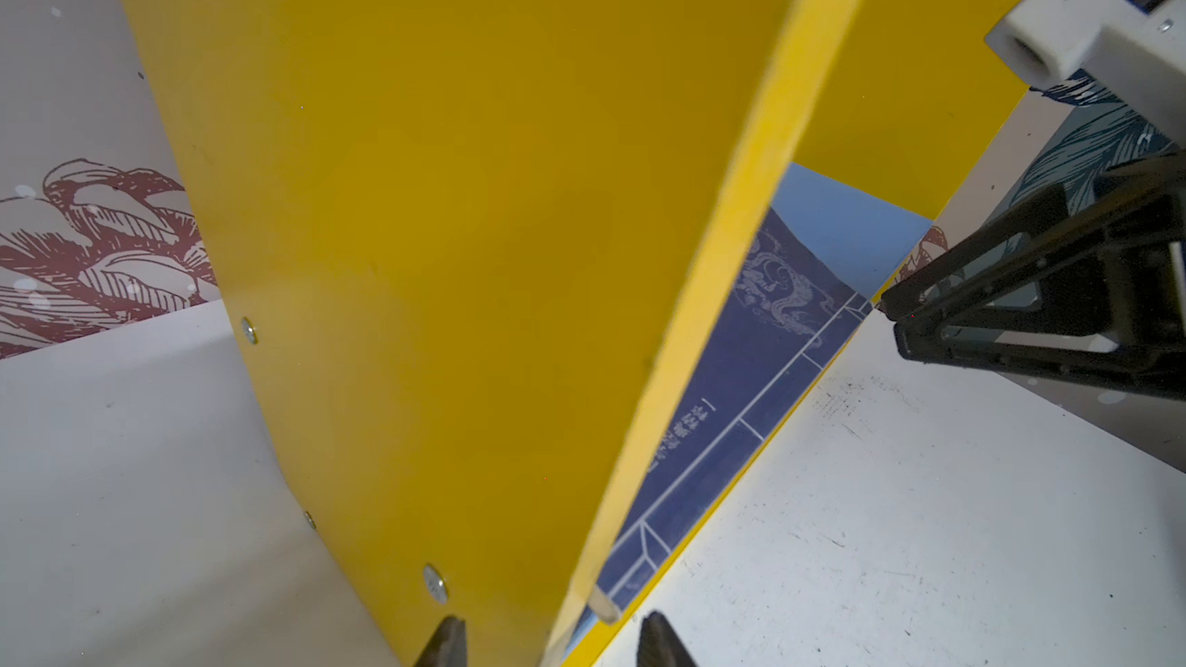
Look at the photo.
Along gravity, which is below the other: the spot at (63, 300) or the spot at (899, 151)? the spot at (63, 300)
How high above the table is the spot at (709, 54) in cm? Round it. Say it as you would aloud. twenty-seven centimetres
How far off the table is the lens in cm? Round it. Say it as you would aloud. twenty-seven centimetres
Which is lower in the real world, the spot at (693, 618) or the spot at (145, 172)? the spot at (693, 618)
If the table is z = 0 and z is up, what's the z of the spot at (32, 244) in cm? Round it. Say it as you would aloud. six centimetres
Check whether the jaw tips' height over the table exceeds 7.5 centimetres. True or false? true
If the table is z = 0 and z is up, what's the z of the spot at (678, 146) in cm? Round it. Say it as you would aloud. twenty-six centimetres
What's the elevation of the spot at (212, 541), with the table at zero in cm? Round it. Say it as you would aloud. zero centimetres
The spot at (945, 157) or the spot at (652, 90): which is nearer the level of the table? the spot at (945, 157)
